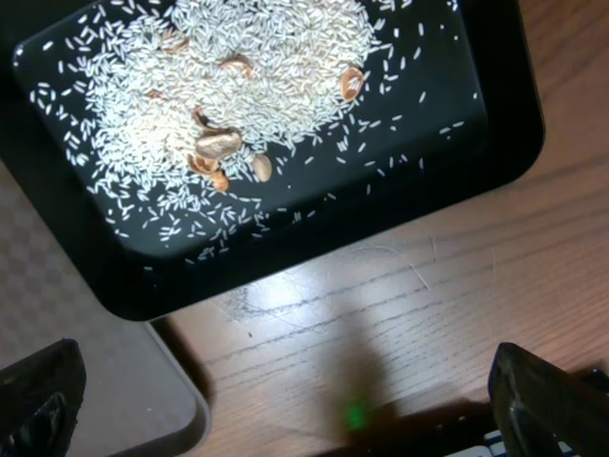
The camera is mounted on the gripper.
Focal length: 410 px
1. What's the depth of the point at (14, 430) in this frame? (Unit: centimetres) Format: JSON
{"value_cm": 7.1}
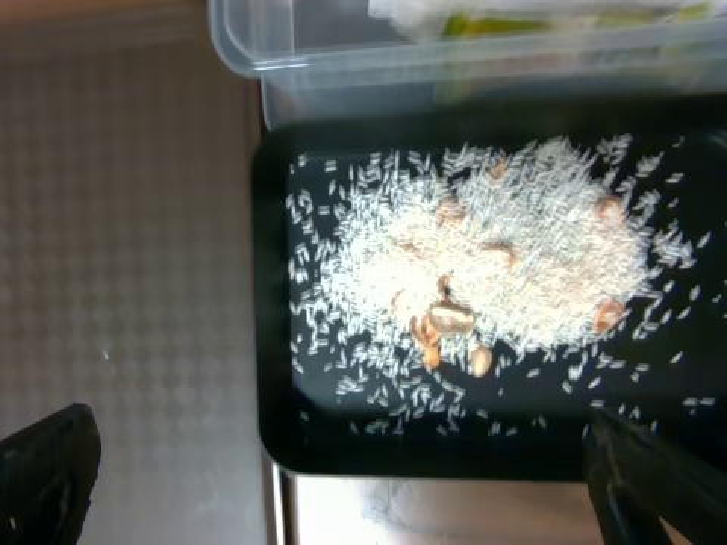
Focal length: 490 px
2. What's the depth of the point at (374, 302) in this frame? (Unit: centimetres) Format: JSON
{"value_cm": 29.0}
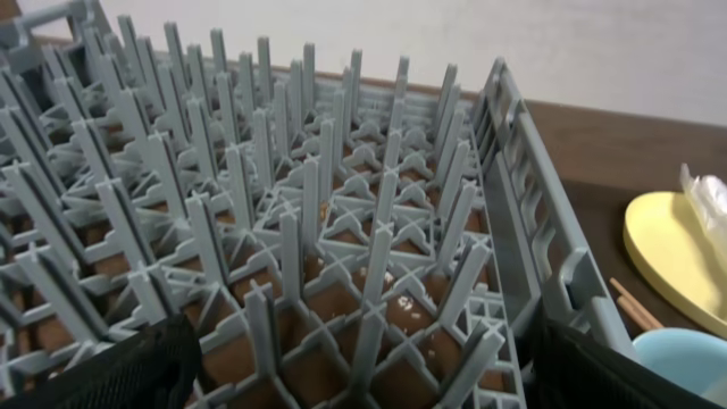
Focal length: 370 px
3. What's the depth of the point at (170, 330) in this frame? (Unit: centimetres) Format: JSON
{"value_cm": 8.6}
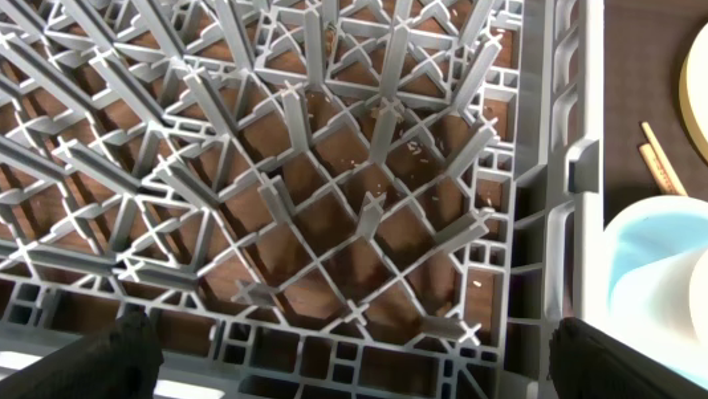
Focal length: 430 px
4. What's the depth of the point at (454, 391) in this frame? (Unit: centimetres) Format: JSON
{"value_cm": 26.6}
